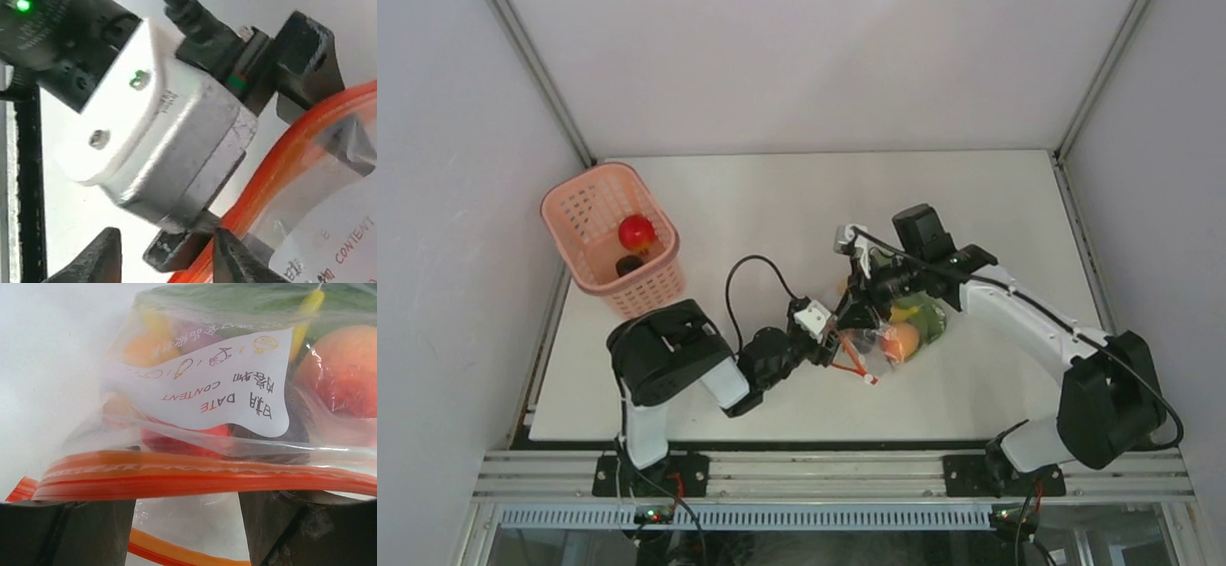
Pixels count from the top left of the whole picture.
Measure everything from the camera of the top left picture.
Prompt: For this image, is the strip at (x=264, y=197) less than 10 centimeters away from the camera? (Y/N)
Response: N

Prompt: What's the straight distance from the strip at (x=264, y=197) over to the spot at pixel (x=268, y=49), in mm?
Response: 58 millimeters

